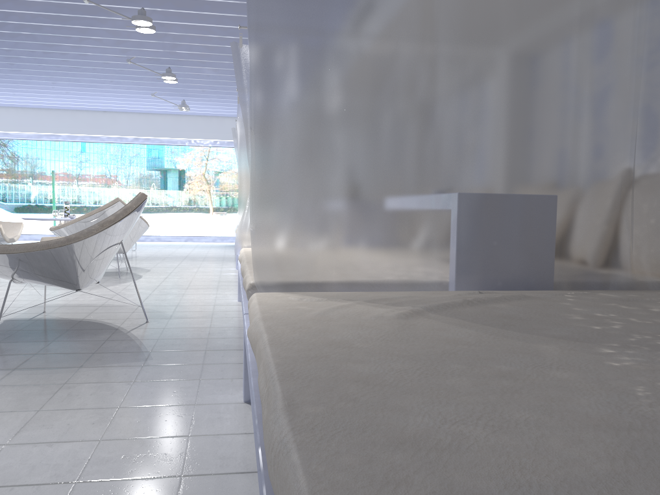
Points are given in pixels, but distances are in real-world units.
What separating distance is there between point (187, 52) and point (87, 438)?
6.08 metres

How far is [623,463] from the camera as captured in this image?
60 centimetres

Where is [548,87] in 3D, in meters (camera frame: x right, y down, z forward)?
(0.83, -0.61, 2.18)

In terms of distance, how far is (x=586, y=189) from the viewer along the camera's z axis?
7.32 feet

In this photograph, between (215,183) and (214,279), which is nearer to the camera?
(214,279)

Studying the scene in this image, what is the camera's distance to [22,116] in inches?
415

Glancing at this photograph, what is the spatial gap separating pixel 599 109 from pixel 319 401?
189 cm

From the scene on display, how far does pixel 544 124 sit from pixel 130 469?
1.84 meters

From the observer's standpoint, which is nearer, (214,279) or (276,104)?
(276,104)

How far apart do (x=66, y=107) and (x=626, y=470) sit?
1164 centimetres

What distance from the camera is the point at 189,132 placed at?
11056 millimetres

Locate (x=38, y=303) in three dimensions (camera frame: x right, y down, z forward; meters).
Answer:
(-2.00, 0.38, 3.95)

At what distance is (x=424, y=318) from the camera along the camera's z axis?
142 cm

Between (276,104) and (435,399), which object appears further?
(276,104)

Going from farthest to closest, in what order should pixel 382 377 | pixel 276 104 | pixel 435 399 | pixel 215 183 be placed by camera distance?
pixel 215 183, pixel 276 104, pixel 382 377, pixel 435 399

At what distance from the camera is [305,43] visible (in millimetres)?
2008

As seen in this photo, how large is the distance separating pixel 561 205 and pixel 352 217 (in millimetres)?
842

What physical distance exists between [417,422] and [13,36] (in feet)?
23.1

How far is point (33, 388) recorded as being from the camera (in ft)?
6.94

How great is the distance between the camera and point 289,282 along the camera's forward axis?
2.01 m

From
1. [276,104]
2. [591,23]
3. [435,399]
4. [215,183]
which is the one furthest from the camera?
[215,183]

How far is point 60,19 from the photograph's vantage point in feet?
18.7

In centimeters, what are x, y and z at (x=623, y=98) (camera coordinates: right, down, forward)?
(114, -58, 224)
